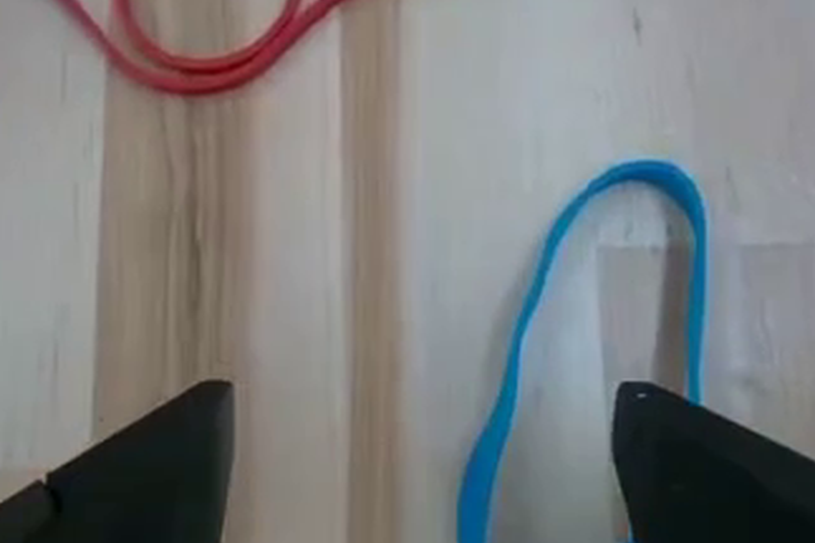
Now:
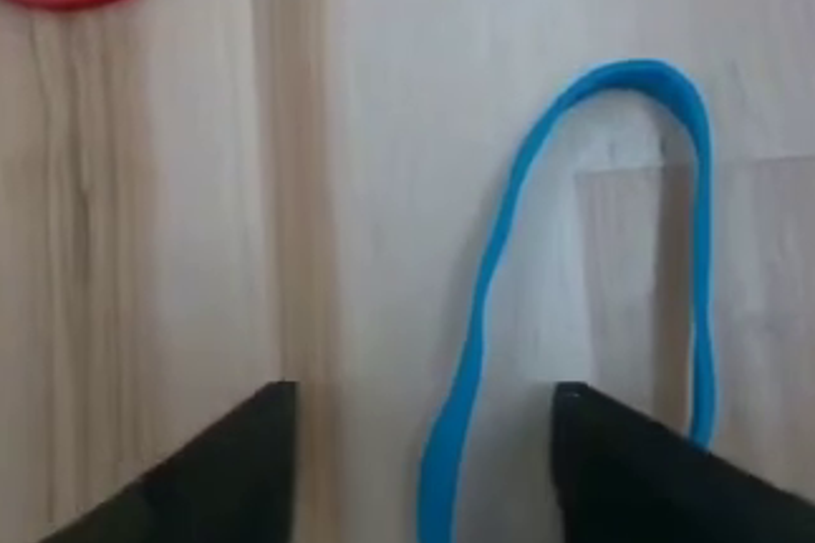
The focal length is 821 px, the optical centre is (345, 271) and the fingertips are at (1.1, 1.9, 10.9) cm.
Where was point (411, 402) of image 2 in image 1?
[457, 425]
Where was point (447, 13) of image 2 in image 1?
[499, 113]
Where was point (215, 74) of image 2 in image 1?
[309, 152]
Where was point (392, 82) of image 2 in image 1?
[452, 165]
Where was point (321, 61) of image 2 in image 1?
[395, 146]
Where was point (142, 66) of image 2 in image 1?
[250, 143]
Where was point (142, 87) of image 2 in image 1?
[249, 159]
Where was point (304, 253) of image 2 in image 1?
[374, 301]
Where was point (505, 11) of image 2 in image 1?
[546, 114]
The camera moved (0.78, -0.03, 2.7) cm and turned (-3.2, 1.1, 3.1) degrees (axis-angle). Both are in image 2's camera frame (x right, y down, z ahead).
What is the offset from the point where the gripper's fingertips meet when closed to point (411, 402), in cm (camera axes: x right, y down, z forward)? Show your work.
Match in image 1: (457, 425)
Lens distortion: small
Corrected for the turn = (457, 425) rotated by (3.2, -1.1, -3.1) degrees = (447, 372)
Parallax in x = 447 - 411 = 36 px
Pixels from centre = 447 - 345 = 102 px
Depth = (focal length * move right - pixels from centre * move ahead) / parallax = (821 * 0.78 - 102 * 2.7) / 36 = (640.38 - 275.4) / 36 = 364.98 / 36 = 10.1 cm
Right of the camera = (x - centre x) * depth / focal length = (411 - 345) * 10.1 / 821 = 0.8 cm
Down from the camera = (y - centre y) * depth / focal length = (402 - 271) * 10.1 / 821 = 1.6 cm
Offset = (right, down, depth) - fingertips = (0.8, 1.6, 10.1) - (1.1, 1.9, 10.9) = (-0.3, -0.3, -0.8) cm
Between the fingers? yes
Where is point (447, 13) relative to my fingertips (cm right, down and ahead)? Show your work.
Match in image 1: (499, 113)
Lens distortion: small
Corrected for the turn = (499, 113) rotated by (3.2, -1.1, -3.1) degrees = (475, 58)
Parallax in y = 58 - 13 = 45 px
Pixels from centre = 58 - 271 = -213 px
Depth = (focal length * move down - pixels from centre * move ahead) / parallax = (821 * (-0.03) - (-213) * 2.7) / 45 = (-24.63 - (-575.1)) / 45 = 550.47 / 45 = 12.2 cm
Right of the camera = (x - centre x) * depth / focal length = (447 - 345) * 12.2 / 821 = 1.5 cm
Down from the camera = (y - centre y) * depth / focal length = (13 - 271) * 12.2 / 821 = -3.8 cm
Offset = (right, down, depth) - fingertips = (1.5, -3.8, 12.2) - (1.1, 1.9, 10.9) = (0.4, -5.7, 1.3) cm
Between the fingers? no
